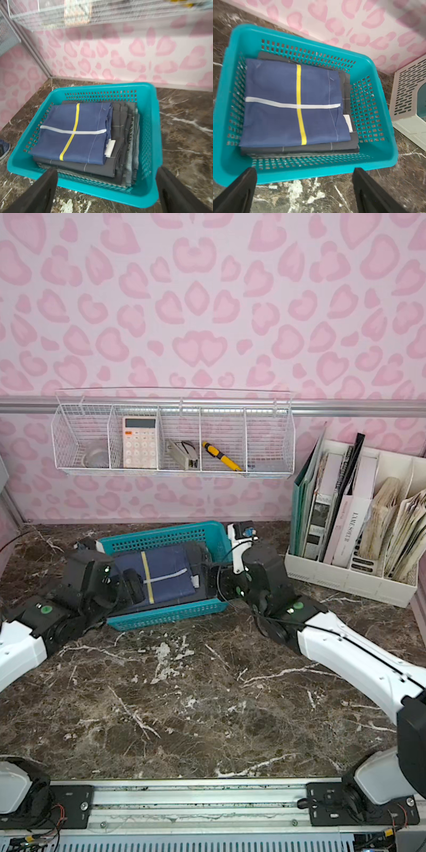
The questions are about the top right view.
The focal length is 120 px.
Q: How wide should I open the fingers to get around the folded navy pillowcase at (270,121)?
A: 203 mm
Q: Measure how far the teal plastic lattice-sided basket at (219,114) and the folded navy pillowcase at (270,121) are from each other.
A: 73 mm
